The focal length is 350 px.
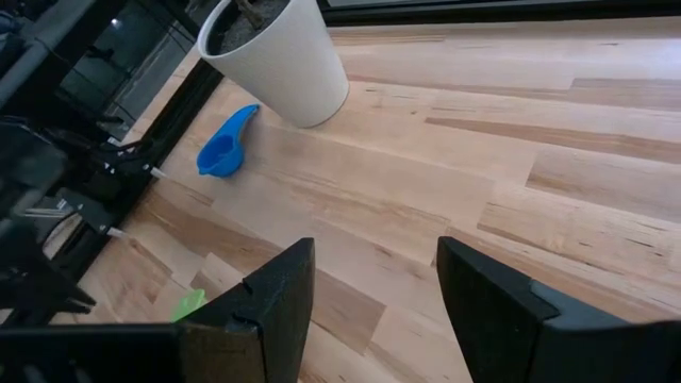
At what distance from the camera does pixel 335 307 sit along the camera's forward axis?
0.305m

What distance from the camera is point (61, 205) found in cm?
62.6

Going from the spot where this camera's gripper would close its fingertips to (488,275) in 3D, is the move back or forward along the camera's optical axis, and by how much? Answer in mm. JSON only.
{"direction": "back", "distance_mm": 32}

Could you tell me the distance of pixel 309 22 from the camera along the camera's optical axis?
0.333 metres

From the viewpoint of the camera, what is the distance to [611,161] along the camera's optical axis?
0.260m

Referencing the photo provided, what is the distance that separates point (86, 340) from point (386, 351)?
0.868 feet

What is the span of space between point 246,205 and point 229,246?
0.171ft

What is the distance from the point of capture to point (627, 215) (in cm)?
23.9

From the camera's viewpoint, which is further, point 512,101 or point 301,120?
point 301,120

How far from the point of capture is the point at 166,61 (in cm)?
339.2

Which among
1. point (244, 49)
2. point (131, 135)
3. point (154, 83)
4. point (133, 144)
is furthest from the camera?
point (154, 83)

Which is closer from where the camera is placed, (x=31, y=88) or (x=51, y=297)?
(x=51, y=297)

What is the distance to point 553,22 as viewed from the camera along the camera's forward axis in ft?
1.118

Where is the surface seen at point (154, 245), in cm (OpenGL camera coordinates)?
(-26.0, -7.1, -46.7)

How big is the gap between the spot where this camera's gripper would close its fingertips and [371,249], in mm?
211

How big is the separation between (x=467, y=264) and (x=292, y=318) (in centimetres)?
4.3

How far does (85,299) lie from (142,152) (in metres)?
0.335

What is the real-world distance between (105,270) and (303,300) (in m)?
0.530

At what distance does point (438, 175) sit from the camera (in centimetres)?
32.1

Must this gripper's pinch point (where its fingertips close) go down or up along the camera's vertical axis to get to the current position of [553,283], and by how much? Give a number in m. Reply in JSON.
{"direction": "down", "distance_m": 0.045}

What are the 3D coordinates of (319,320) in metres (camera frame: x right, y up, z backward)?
(-0.024, -0.113, -0.306)

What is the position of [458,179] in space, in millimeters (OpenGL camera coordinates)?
(100, 12, -311)

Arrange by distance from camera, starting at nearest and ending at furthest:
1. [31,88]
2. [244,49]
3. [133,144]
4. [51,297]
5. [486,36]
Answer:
[51,297] → [244,49] → [486,36] → [133,144] → [31,88]

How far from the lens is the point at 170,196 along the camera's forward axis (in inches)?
19.87

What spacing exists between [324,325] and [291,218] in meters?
0.123

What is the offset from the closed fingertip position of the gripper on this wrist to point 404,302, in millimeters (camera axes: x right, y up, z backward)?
(37, -71, -171)
